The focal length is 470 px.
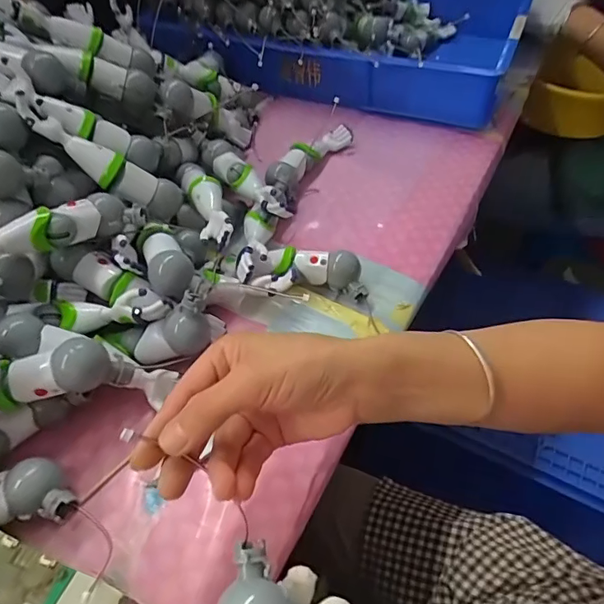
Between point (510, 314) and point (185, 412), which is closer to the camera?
point (185, 412)

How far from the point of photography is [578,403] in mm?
305

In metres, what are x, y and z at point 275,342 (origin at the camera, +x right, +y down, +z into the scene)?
(-0.015, 0.023, 0.266)

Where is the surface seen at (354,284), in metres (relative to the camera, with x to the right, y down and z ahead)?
(0.048, -0.016, 0.435)

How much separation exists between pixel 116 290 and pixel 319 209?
0.241 metres

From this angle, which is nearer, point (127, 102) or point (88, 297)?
point (88, 297)

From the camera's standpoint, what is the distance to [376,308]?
1.444 feet

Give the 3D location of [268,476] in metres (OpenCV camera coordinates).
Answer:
(-0.023, 0.122, 0.329)

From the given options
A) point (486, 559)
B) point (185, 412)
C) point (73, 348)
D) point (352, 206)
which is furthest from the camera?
point (352, 206)

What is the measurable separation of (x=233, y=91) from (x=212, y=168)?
184 millimetres

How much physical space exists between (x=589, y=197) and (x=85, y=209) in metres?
0.860

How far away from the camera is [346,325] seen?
0.427 meters

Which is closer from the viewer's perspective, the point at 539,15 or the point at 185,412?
the point at 185,412

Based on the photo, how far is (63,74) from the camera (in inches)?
16.70

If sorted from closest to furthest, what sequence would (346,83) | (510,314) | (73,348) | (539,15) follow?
(73,348) < (346,83) < (539,15) < (510,314)

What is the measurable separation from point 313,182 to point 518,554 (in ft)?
1.459

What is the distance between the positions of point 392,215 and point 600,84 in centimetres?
66.7

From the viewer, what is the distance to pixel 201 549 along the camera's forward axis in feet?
0.990

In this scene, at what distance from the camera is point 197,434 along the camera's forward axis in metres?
0.238

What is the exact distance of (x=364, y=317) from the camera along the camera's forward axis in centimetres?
42.8

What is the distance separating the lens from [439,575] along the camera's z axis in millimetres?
477

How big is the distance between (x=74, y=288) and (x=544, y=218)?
830mm

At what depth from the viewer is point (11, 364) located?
316 mm
